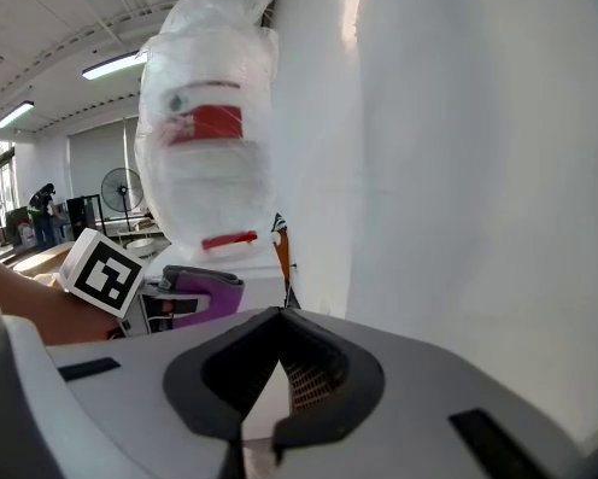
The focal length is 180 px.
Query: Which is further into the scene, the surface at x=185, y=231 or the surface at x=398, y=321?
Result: surface at x=398, y=321
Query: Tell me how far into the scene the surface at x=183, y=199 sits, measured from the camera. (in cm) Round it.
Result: 27
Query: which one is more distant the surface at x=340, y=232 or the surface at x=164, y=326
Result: surface at x=340, y=232
